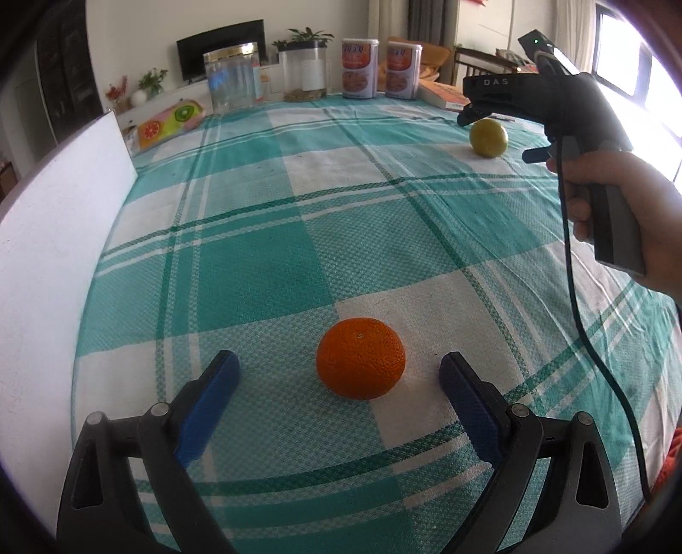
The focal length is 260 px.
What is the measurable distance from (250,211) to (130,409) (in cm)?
15.4

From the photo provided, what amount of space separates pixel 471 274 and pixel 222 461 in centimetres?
16.4

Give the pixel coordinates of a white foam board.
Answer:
[47,239]

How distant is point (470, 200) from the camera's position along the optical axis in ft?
0.637

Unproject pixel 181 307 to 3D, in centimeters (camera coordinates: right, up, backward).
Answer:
(-8.9, -1.5, -13.1)

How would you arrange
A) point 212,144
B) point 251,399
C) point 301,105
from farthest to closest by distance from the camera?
point 301,105 → point 212,144 → point 251,399

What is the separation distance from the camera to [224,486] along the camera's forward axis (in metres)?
0.079

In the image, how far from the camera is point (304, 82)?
35.4 cm

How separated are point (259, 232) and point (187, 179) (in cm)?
13.4

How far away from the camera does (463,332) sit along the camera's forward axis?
0.399 feet

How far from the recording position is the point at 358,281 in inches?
5.59

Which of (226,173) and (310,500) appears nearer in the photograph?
(310,500)

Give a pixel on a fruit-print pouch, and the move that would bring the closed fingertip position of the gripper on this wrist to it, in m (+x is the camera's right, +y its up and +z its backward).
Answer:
[171,122], offset (-0.263, 0.287, -0.166)

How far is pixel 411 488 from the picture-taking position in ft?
0.259

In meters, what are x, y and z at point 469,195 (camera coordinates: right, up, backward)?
(0.114, 0.075, -0.198)

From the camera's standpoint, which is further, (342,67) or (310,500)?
(342,67)

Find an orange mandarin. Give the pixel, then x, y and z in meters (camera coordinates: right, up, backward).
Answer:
(360, 359), at (0.008, -0.027, -0.090)

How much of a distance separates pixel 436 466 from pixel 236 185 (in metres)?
0.240

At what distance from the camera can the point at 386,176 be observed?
0.687 feet

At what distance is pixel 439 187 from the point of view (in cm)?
20.2
